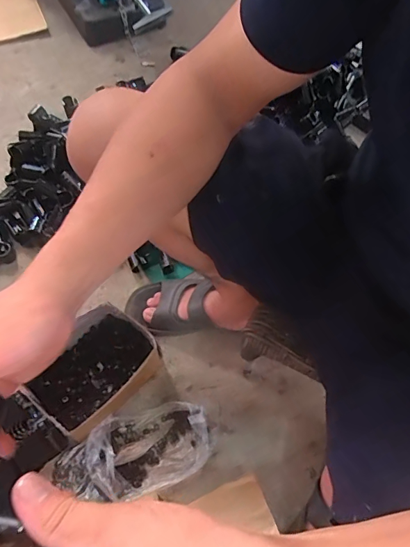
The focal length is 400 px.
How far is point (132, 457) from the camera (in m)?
0.620
